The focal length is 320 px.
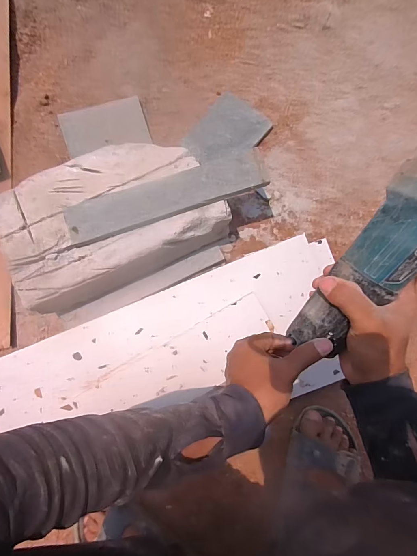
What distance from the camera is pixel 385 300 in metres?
0.309

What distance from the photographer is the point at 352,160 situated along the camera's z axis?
0.633 m

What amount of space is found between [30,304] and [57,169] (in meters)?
0.218

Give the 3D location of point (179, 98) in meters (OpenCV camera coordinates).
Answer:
(-0.059, -0.344, 0.657)

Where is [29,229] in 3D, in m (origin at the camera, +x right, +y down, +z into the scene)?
(-0.278, -0.074, 0.481)

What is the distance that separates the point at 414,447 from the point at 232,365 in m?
0.177

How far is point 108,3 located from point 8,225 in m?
0.539

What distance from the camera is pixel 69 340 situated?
0.509m

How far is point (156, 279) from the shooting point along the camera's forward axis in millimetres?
547

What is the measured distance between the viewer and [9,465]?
17.2 centimetres

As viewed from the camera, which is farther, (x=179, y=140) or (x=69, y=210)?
(x=179, y=140)

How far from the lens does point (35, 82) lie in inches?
26.75

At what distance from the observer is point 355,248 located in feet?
1.051

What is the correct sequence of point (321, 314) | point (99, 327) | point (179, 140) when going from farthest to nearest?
point (179, 140)
point (99, 327)
point (321, 314)

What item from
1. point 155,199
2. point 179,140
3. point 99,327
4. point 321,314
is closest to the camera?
point 321,314

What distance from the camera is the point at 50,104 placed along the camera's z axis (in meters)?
0.655

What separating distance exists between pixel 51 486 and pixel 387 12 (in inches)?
37.93

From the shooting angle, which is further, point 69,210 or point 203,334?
point 203,334

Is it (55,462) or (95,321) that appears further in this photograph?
(95,321)

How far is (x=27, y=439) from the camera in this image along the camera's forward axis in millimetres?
188

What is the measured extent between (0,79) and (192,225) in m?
0.537

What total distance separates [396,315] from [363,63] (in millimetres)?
613

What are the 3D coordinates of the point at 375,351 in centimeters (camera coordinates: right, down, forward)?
(15.1, 6.9, 29.7)
